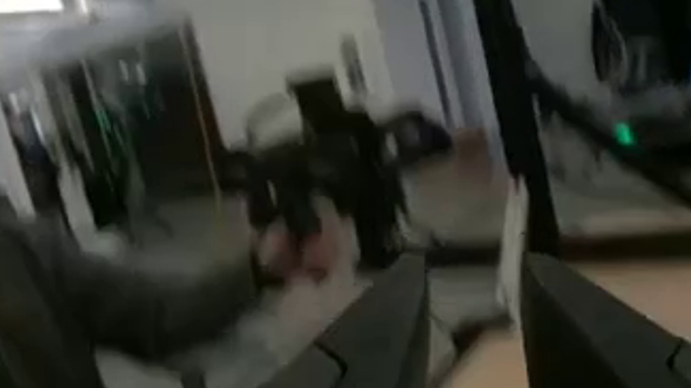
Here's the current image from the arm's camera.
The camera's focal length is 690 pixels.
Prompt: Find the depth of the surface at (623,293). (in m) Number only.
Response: 0.65

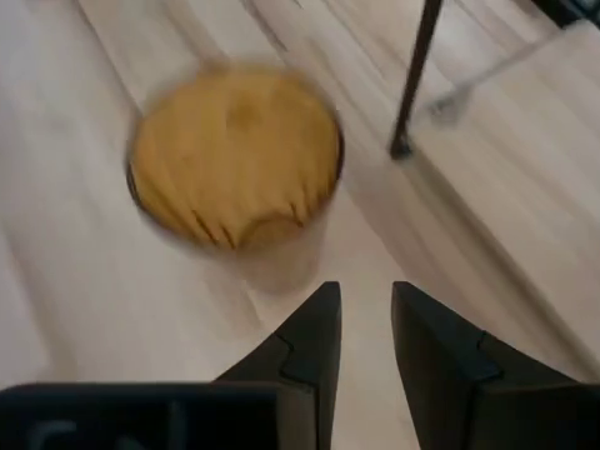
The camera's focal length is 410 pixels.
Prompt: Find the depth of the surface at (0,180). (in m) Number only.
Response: 0.34

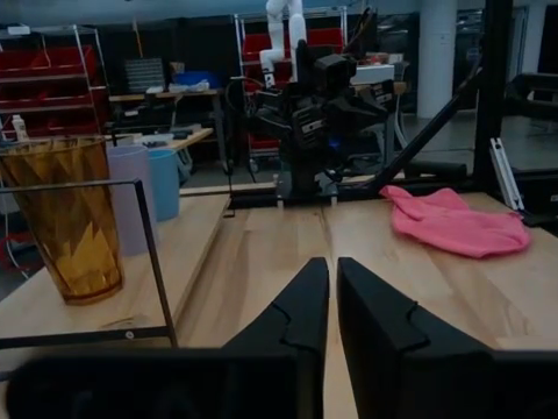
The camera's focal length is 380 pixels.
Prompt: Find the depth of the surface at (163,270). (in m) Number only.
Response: 0.45

